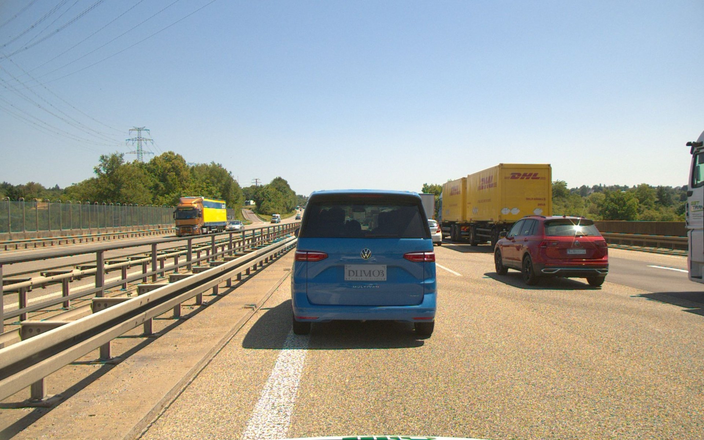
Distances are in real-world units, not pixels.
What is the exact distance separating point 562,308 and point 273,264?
1044cm

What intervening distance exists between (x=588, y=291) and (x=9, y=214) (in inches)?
1687

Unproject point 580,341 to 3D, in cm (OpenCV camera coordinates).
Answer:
(282, 151, 750)

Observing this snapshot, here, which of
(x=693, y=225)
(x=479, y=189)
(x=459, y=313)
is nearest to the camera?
(x=459, y=313)

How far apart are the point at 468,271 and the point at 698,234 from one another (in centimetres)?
655

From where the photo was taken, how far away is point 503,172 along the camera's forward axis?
28.4m

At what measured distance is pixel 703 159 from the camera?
41.9 ft

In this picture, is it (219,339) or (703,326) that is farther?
(703,326)

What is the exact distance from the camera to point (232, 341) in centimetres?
724

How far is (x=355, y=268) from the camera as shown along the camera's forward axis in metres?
7.23

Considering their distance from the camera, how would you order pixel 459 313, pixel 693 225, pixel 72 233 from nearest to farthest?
1. pixel 459 313
2. pixel 693 225
3. pixel 72 233

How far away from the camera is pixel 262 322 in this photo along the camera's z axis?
8752 mm

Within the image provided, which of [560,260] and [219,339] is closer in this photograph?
[219,339]

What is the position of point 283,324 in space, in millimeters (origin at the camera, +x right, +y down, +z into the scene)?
(-1089, 1508, 8695)

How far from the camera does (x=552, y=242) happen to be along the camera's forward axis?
44.5 ft

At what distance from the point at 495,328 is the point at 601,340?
4.81ft

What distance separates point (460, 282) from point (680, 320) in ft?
19.8

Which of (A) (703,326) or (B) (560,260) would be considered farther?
(B) (560,260)

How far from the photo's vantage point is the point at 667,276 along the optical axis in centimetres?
1638

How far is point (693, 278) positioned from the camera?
1285 centimetres

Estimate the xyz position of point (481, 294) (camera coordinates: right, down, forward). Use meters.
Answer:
(2.54, 1.53, 12.18)

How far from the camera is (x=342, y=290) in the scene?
7.16 m

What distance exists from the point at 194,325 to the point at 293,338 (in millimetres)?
1491
